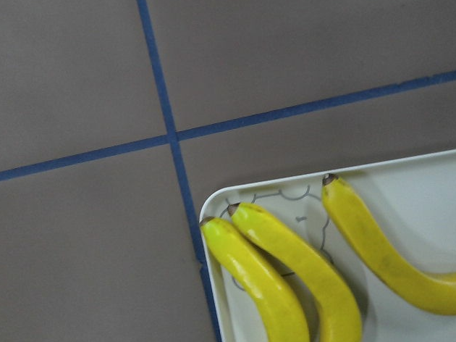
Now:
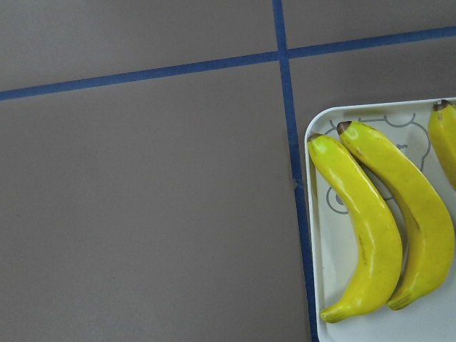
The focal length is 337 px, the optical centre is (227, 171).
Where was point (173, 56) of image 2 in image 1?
[64, 148]
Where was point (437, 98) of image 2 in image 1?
[326, 171]
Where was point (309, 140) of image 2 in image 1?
[201, 224]
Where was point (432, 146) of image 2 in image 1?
[330, 217]
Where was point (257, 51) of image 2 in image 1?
[147, 136]
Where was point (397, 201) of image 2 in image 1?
[297, 278]
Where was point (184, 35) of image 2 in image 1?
[74, 126]
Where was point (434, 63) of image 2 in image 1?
[323, 133]
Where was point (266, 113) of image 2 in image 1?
[162, 197]
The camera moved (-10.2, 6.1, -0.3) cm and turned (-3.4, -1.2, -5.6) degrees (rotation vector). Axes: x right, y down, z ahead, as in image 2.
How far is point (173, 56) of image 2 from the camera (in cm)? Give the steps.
Same point in image 1: (64, 148)
Lens distortion: small
With the camera's turn undone = (64, 148) rotated by (3.4, 1.2, 5.6) degrees = (75, 113)
Shift in x = 75 - 173 = -98 px
Pixels from centre = 75 - 227 = -152 px
Depth = (focal length × move right - pixels from centre × move ahead) / shift = (337 × (-10.2) - (-152) × (-0.3)) / (-98) = (-3437.4 - 45.6) / (-98) = -3483 / (-98) = 35.5 cm
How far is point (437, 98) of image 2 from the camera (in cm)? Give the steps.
Same point in image 1: (326, 171)
Lens distortion: small
With the camera's turn undone = (326, 171) rotated by (3.4, 1.2, 5.6) degrees = (334, 161)
Shift in x = 334 - 437 = -103 px
Pixels from centre = 334 - 227 = 107 px
Depth = (focal length × move right - pixels from centre × move ahead) / shift = (337 × (-10.2) - 107 × (-0.3)) / (-103) = (-3437.4 - (-32.1)) / (-103) = -3405.3 / (-103) = 33.1 cm
